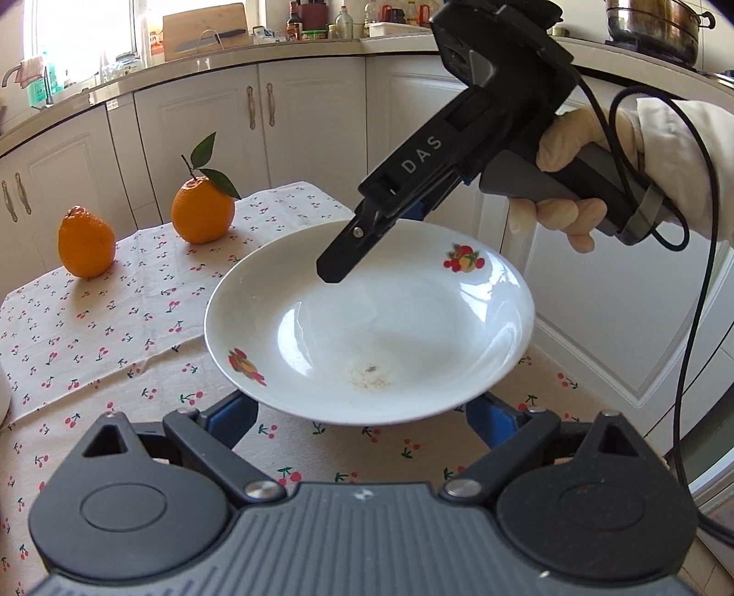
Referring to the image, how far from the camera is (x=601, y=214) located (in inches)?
6.11

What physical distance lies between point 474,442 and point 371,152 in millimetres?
1167

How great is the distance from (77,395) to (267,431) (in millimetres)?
177

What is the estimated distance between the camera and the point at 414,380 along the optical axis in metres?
0.16

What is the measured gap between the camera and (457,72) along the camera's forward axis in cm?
19.4

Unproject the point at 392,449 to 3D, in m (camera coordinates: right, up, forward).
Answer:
(0.016, -0.082, 0.188)

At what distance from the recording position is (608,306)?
0.60 metres

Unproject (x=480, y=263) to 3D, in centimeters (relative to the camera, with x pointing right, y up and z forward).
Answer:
(6.9, 2.7, 19.5)

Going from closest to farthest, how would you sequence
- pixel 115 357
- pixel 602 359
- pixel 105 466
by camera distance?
pixel 105 466 → pixel 115 357 → pixel 602 359

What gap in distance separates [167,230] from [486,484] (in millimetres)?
499

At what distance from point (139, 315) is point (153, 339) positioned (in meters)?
0.05

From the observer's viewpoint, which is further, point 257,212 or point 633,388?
point 633,388

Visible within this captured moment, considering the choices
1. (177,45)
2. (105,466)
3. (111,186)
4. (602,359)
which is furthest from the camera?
(177,45)

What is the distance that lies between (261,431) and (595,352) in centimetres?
76.4

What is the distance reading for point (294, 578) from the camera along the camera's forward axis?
0.04 meters

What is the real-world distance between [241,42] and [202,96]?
0.51 meters

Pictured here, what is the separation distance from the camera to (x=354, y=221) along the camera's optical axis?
0.17 m

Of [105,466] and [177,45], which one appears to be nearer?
[105,466]

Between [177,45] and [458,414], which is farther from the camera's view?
[177,45]

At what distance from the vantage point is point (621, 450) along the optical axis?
6.8 centimetres

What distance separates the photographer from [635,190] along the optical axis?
14.2cm

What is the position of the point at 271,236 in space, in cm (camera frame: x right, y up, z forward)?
(-11.0, 8.6, 39.3)

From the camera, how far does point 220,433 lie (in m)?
0.10
